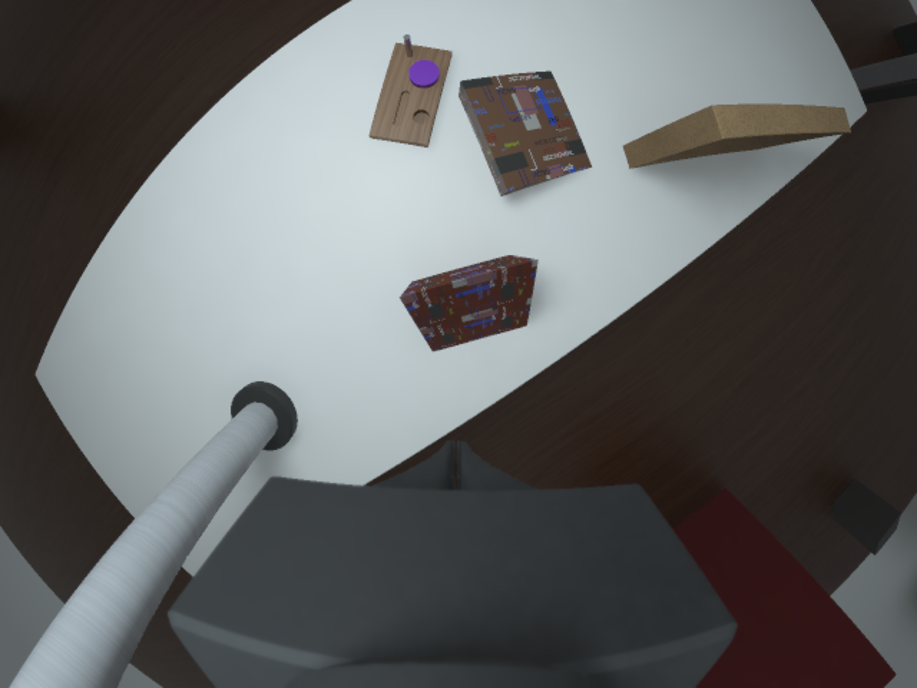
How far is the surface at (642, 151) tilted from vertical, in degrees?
0
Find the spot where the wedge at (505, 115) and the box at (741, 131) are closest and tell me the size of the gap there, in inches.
1.9
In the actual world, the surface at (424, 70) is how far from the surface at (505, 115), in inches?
4.0
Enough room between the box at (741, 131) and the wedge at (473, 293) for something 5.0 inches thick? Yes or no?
yes
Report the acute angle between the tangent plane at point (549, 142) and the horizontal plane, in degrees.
21
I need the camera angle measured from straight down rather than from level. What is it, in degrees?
15
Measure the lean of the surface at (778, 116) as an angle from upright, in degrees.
90
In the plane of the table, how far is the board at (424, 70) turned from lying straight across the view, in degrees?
78
